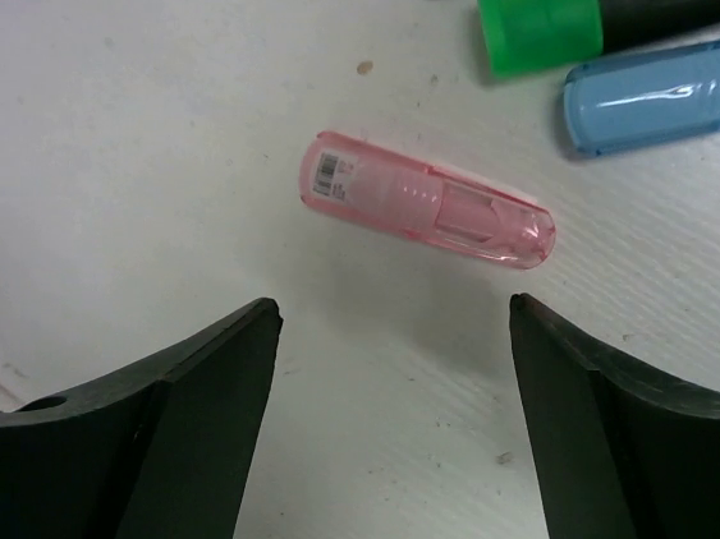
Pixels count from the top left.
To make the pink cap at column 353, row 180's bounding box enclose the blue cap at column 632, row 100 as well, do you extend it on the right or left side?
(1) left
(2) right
(2) right

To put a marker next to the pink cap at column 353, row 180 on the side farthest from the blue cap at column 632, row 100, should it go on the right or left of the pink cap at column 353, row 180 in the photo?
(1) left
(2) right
(1) left

